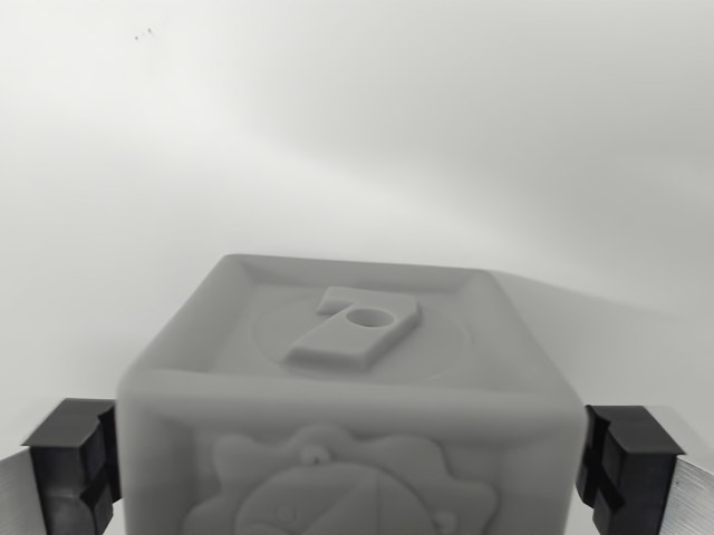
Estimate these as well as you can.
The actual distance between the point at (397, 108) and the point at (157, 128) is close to 4 cm.
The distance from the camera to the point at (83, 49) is 10 cm.
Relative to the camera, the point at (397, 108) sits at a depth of 11 cm.
